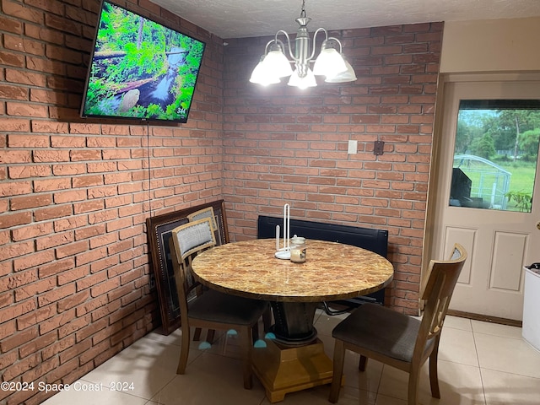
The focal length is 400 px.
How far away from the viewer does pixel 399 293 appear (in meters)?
3.22

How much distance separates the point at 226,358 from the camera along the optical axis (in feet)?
8.25

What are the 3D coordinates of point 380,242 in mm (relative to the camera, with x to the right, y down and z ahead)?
(879, 317, 3135)

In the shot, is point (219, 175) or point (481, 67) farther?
point (219, 175)

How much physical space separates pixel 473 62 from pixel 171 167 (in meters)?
2.31

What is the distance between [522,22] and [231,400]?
3.04 meters

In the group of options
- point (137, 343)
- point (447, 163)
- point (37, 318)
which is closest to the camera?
point (37, 318)

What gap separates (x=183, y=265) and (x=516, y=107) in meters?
2.66

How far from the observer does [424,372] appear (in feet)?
7.91

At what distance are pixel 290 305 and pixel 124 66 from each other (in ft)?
5.28

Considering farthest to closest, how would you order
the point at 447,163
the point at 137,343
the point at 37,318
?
the point at 447,163
the point at 137,343
the point at 37,318

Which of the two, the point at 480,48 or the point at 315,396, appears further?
the point at 480,48

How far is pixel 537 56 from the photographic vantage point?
2701 mm

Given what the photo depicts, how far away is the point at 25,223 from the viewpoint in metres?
1.90

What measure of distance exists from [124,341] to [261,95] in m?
2.20

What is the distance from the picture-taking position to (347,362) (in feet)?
8.21

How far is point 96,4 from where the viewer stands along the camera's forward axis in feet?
7.18

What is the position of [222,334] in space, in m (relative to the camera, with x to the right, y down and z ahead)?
(-0.34, 0.94, 2.82)

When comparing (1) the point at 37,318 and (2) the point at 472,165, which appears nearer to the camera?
(1) the point at 37,318

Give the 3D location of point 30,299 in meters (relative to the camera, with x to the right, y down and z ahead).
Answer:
(-1.19, 0.48, 1.96)

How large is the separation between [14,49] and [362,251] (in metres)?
2.12

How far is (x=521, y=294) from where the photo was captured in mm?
3082

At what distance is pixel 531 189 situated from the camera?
2.98 m
